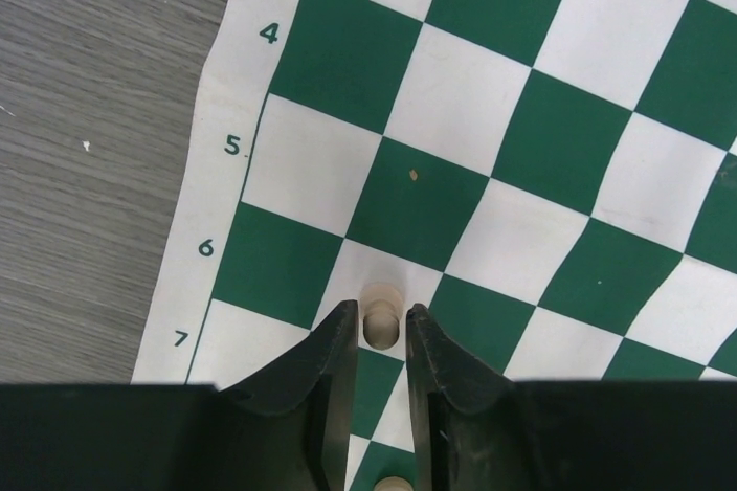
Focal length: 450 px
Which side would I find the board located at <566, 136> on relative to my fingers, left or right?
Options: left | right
right
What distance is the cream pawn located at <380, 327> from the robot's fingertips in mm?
11 millimetres
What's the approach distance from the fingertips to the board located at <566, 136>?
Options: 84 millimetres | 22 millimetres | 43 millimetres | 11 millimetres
43 millimetres
